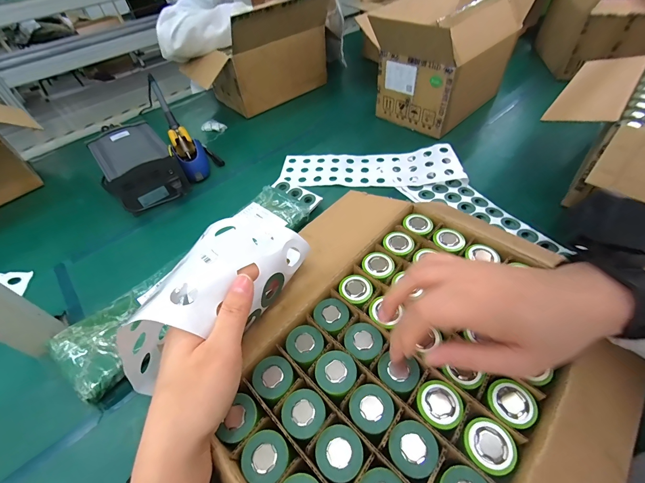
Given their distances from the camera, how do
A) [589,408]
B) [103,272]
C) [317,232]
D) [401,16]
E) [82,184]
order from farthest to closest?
1. [401,16]
2. [82,184]
3. [103,272]
4. [317,232]
5. [589,408]

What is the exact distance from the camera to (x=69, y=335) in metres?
0.403

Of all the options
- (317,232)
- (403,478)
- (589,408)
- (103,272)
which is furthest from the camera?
(103,272)

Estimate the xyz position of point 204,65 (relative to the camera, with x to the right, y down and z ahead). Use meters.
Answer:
(-0.300, -0.450, 0.768)

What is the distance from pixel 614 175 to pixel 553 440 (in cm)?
40.4

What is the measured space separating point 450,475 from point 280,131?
2.549 feet

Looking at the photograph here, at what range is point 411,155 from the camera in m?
0.668

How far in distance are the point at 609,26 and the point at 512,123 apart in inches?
12.96

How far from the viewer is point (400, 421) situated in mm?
217

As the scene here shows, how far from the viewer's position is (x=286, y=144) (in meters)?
0.765

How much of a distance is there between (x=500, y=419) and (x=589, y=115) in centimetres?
48.4

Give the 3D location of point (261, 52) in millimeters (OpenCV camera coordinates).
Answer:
(-149, -465, 742)

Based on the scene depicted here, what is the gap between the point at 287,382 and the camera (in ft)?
0.798

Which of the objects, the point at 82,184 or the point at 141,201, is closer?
the point at 141,201

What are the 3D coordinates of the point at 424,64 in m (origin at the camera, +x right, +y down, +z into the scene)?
(0.213, -0.369, 0.627)

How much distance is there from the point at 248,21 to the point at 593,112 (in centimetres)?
67.9

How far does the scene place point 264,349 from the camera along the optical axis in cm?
25.6

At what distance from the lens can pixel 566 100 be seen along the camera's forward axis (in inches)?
18.20

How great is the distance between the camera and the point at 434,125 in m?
0.696

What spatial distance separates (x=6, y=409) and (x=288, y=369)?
43.3cm

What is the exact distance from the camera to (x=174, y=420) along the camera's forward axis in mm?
180

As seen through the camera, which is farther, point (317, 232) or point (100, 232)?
point (100, 232)

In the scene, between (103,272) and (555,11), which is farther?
(555,11)
